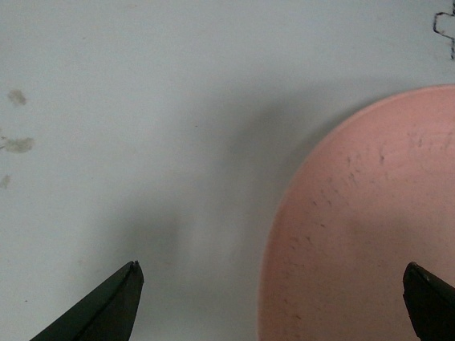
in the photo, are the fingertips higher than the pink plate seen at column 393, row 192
no
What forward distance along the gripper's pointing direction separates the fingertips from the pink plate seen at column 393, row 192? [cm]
7.3
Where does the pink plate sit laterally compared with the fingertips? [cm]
right 7.6
